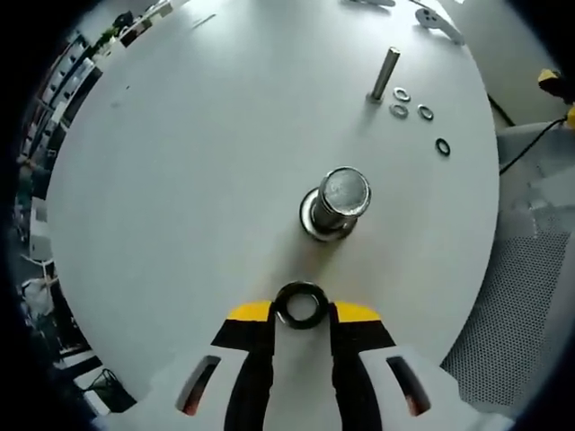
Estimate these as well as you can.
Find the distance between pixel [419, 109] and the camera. 13.8 centimeters
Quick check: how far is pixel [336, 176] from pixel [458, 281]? 15.2 centimeters
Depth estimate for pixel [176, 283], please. 12.6 centimeters
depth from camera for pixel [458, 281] 11.7 centimeters
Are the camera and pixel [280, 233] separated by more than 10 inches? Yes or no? no
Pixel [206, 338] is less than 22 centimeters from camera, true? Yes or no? yes
